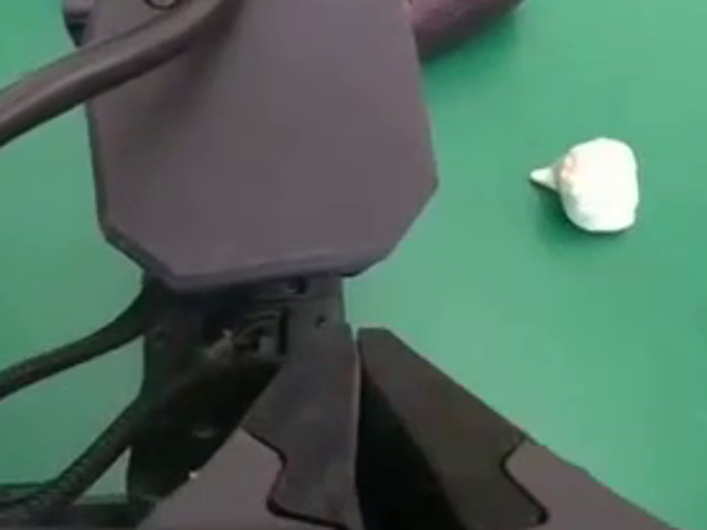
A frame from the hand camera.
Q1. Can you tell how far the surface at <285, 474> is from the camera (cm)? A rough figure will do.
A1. 7 cm

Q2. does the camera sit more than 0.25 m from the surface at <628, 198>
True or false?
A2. True

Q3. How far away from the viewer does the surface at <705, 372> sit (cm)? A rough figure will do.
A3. 31 cm

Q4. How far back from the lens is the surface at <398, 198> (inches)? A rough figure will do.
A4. 6 in

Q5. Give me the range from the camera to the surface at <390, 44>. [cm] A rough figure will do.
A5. 14 cm

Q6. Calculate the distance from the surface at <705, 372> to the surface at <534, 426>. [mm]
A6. 68 mm

